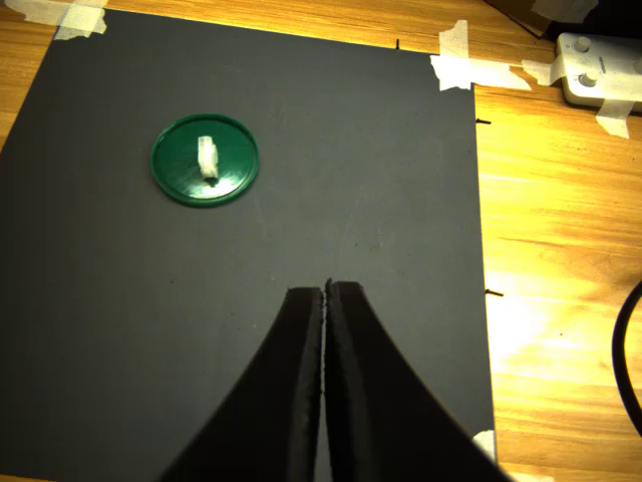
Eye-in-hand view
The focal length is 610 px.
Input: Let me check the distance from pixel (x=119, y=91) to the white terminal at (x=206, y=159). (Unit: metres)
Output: 0.091 metres
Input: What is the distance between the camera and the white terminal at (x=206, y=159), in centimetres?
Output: 37.5 centimetres
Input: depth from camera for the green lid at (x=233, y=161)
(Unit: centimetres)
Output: 40.1 centimetres
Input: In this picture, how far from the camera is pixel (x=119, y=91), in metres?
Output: 0.414 metres
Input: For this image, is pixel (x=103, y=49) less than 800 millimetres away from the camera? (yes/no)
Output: Yes
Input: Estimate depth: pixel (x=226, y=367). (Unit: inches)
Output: 13.9 inches
